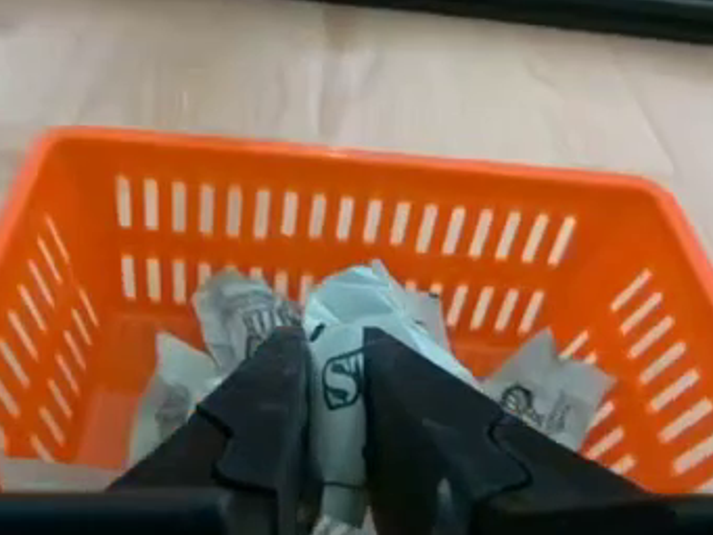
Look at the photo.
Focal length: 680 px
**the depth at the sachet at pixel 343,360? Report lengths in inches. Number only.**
4

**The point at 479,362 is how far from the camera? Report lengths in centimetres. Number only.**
20

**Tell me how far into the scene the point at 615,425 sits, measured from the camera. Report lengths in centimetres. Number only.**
17

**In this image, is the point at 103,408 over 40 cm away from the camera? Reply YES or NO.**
NO

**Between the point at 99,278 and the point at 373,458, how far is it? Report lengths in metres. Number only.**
0.11

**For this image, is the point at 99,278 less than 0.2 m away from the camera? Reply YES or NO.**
YES

